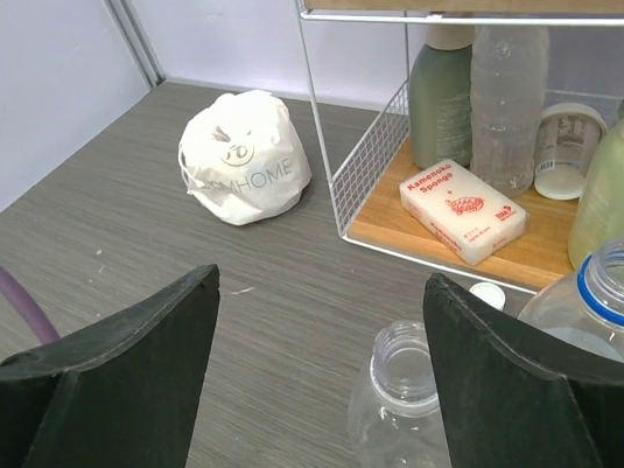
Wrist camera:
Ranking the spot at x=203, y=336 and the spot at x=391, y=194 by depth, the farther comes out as the spot at x=391, y=194.
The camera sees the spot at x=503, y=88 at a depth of 37.7cm.
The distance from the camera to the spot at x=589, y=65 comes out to 47.6cm.
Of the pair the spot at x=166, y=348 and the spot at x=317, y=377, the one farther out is the spot at x=317, y=377.
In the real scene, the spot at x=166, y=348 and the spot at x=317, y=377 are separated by 30.1cm, point to point.
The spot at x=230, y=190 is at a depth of 49.6cm.
